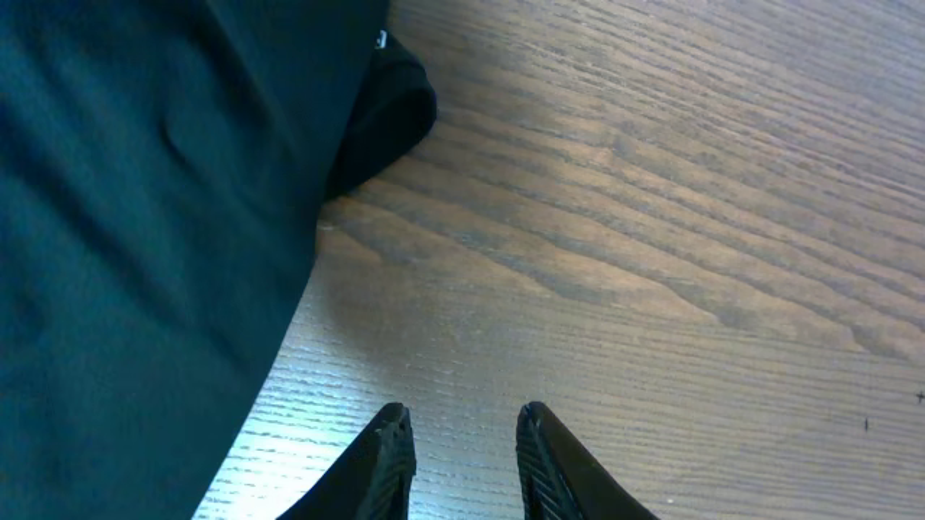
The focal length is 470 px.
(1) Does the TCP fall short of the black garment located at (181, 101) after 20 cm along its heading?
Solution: no
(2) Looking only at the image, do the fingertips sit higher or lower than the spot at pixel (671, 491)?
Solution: higher
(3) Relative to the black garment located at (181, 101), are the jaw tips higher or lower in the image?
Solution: lower
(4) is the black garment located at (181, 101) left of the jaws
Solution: yes
